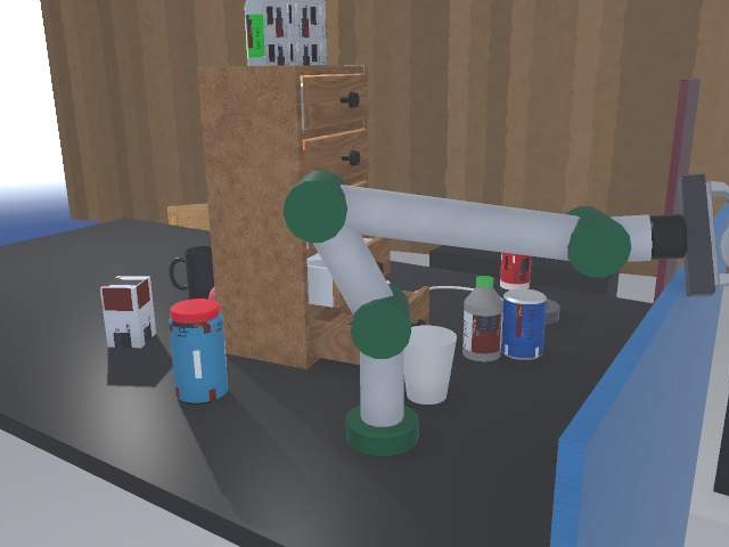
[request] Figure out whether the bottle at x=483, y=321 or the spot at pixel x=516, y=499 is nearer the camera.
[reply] the spot at pixel x=516, y=499
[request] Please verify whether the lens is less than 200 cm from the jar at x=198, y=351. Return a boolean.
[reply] true
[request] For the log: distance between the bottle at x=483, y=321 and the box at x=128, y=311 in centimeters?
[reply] 64.1 cm
